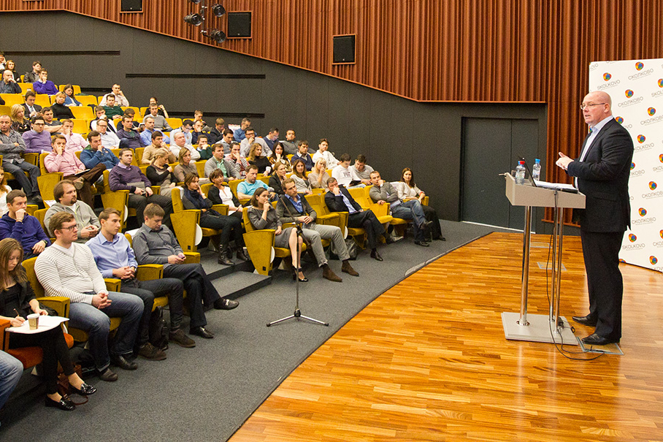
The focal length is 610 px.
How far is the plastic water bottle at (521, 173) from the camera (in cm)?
351.2
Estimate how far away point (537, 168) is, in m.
3.621
